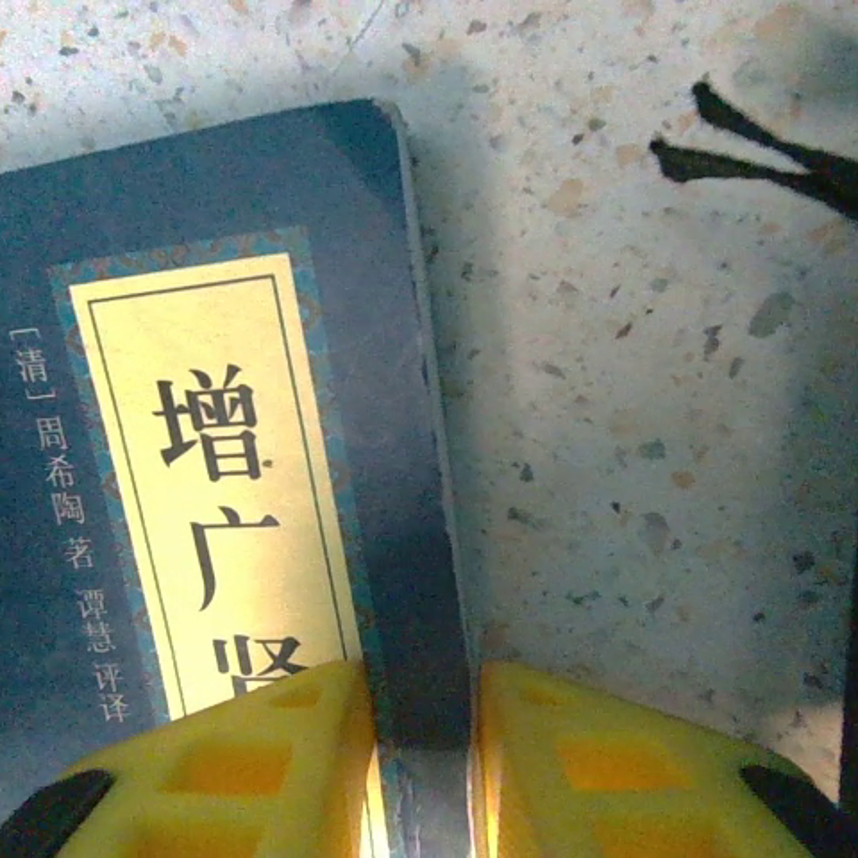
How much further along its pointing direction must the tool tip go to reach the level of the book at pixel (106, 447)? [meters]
The book at pixel (106, 447): 0.010 m.
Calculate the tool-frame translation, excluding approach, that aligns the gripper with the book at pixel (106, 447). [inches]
The gripper should go 1.6 in to the left and 1.3 in up.
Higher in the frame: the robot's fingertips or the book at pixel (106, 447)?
In the frame, the book at pixel (106, 447) appears higher than the robot's fingertips.
